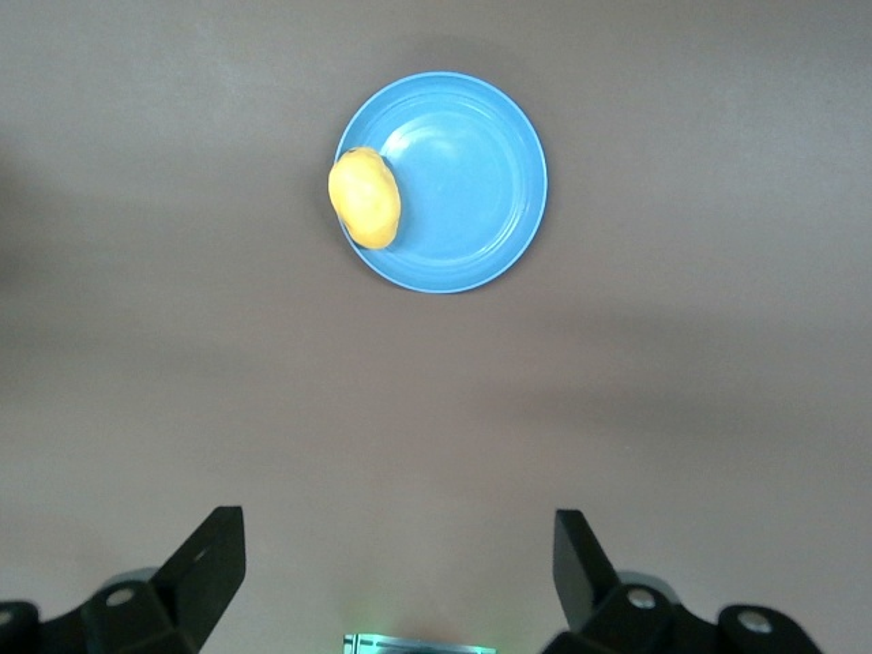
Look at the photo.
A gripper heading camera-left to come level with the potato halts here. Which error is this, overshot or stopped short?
Stopped short
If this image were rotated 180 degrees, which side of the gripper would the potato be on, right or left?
Right
